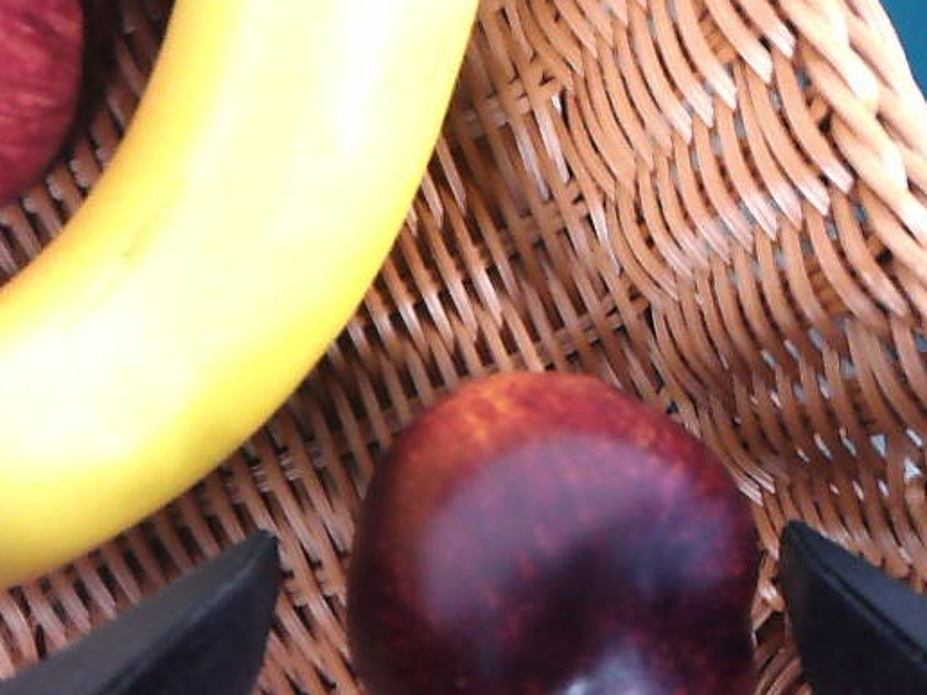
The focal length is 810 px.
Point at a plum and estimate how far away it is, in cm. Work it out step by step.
Location: (557, 577)
Edge pixels: (349, 577), (757, 577)
Apparent span = 757 − 349 = 408 px
Actual span ≈ 5.4 cm
Depth = focal length × actual span ÷ apparent span = 810 × 5.4 ÷ 408 = 10.7 cm
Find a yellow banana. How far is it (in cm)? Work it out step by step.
Location: (212, 225)
Edge pixels: (97, 183), (338, 333)
Apparent span = √((338 − 97)² + (333 − 183)²) = 284 px
Actual span ≈ 4.1 cm
Depth = focal length × actual span ÷ apparent span = 810 × 4.1 ÷ 284 = 11.7 cm
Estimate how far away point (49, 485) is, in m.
0.114
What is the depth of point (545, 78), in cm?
15.6
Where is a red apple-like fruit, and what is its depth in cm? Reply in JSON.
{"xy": [0, 67], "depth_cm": 11.1}
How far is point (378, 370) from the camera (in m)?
0.158
